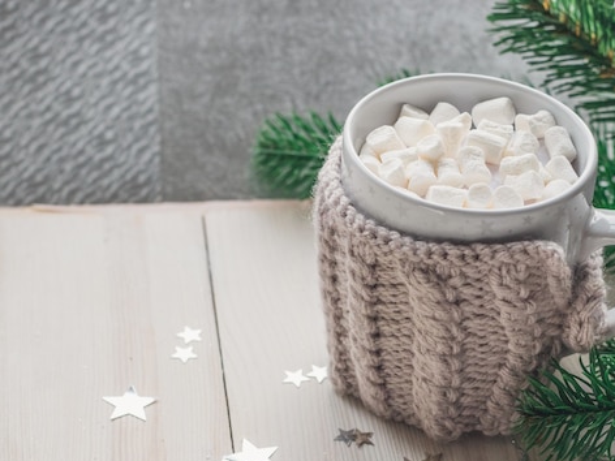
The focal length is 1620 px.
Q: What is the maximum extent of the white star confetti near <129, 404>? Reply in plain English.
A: From one end to the other, the white star confetti near <129, 404> is roughly 19 millimetres.
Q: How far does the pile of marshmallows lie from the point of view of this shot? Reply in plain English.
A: From the viewpoint of this photo, the pile of marshmallows is 534 millimetres away.
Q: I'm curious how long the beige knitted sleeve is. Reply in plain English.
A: Measured end to end, the beige knitted sleeve is approximately 91 millimetres.
